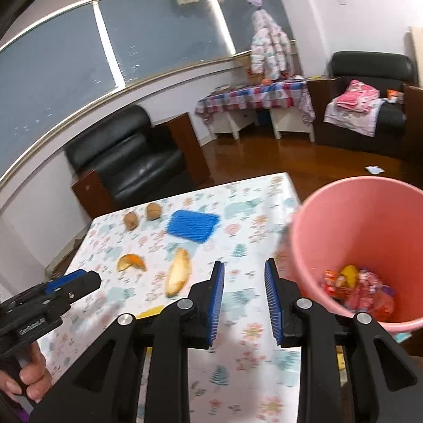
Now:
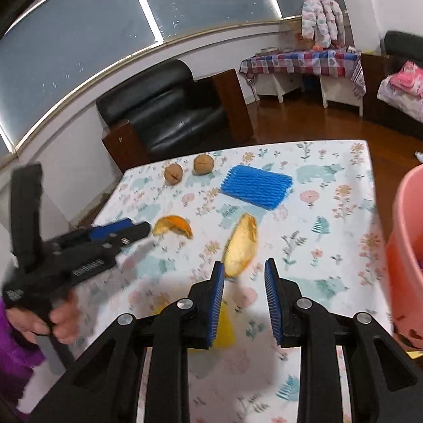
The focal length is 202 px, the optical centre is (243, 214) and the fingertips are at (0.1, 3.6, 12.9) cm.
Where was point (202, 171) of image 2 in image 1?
[153, 217]
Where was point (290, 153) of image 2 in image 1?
[220, 195]
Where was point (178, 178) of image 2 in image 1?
[135, 224]
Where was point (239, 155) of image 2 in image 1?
[180, 201]
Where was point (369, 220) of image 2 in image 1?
[277, 241]
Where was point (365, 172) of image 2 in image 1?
[282, 200]
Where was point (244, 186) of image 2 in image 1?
[183, 226]
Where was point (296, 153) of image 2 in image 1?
[224, 194]
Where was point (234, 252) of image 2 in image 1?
[174, 277]
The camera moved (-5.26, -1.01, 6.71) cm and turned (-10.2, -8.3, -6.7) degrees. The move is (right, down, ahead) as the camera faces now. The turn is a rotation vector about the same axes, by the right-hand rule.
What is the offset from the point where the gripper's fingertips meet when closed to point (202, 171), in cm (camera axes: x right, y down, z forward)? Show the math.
Match in image 1: (153, 217)
Lens distortion: too large to triangulate
Estimated depth: about 32.2 cm
Right of the camera: about -6.8 cm
Down from the camera: about -7.0 cm
Offset = (right, down, depth) - fingertips = (-6.8, -7.0, 32.2) - (0.1, 3.6, 12.9) = (-6.9, -10.6, 19.3) cm
Would the fingertips close on that exact spot? no
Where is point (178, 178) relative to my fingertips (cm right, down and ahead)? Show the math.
Match in image 1: (135, 224)
Lens distortion: too large to triangulate
Estimated depth: about 32.7 cm
Right of the camera: about -11.2 cm
Down from the camera: about -6.2 cm
Offset = (right, down, depth) - fingertips = (-11.2, -6.2, 32.7) - (0.1, 3.6, 12.9) = (-11.3, -9.8, 19.8) cm
Would the fingertips close on that exact spot? no
